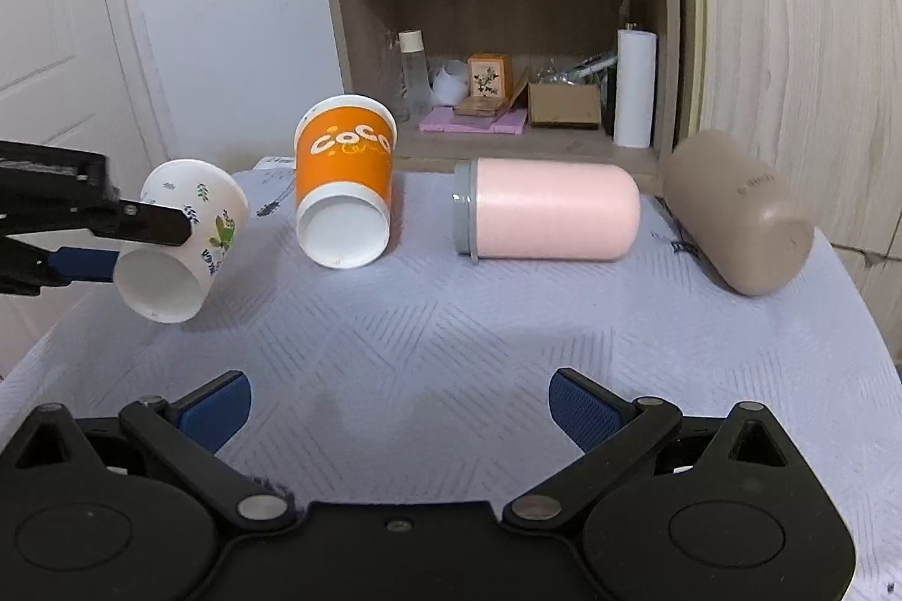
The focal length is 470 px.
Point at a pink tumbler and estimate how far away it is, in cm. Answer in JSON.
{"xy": [548, 211], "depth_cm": 26.1}
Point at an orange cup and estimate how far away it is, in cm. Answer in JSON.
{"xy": [345, 187], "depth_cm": 28.0}
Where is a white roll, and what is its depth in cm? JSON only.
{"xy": [635, 87], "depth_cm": 57.9}
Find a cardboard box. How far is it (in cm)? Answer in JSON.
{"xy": [563, 102], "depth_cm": 68.1}
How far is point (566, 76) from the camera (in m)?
0.71
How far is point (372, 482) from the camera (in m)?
0.18
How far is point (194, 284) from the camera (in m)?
0.21
